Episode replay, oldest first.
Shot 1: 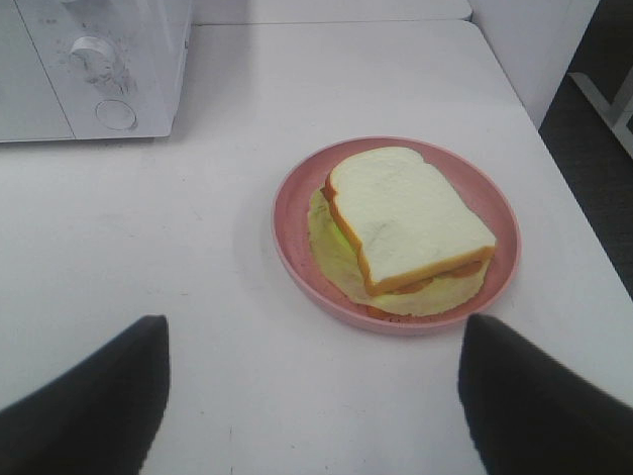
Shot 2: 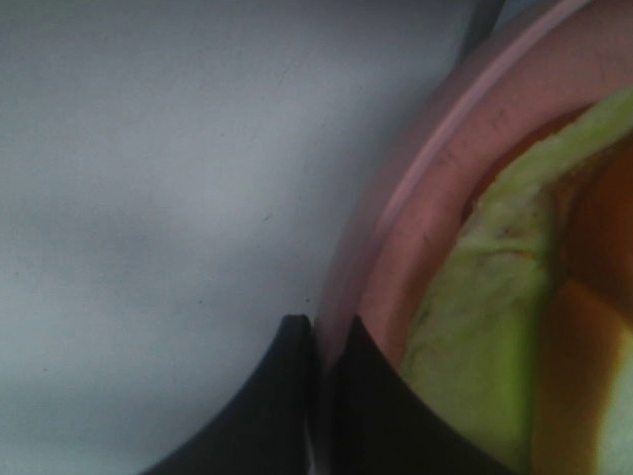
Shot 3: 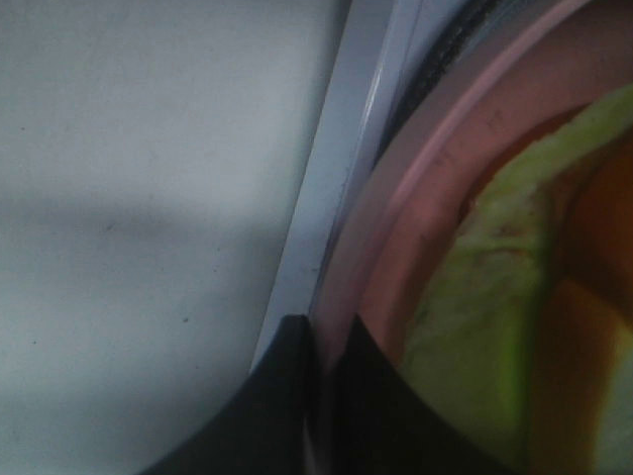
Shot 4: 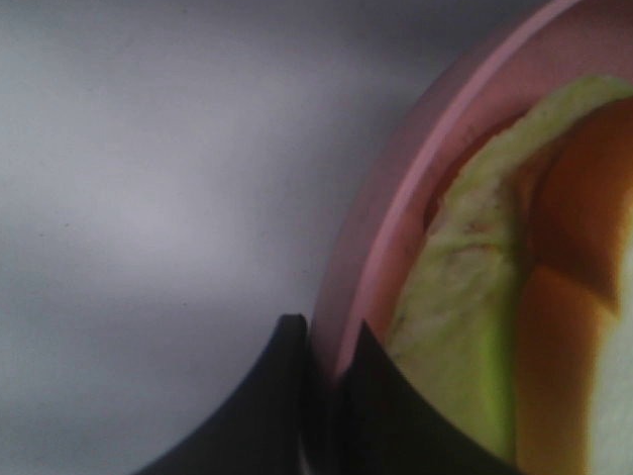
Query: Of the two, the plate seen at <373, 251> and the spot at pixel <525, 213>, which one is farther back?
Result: spot at pixel <525, 213>
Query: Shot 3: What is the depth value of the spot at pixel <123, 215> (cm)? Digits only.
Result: 17.3
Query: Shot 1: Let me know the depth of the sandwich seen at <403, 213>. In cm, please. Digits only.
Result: 40.9
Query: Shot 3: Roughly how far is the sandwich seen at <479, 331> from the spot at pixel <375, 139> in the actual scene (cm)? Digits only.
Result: 6.5
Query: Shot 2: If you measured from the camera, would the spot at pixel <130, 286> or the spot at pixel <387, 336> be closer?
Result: spot at pixel <387, 336>
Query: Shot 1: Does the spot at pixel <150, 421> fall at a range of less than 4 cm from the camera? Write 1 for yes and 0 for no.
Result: 0
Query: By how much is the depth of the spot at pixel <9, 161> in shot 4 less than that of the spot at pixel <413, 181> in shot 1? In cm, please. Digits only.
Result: 24.9
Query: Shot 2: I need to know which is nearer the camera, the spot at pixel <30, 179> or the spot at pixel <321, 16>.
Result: spot at pixel <30, 179>
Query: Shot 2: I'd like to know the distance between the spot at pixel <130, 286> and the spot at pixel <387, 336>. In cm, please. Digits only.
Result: 11.5
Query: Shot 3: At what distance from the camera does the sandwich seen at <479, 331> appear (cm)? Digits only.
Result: 14.1
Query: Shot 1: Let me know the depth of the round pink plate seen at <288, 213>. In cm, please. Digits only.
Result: 44.4
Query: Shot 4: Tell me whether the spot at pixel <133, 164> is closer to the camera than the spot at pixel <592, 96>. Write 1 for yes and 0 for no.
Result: 0
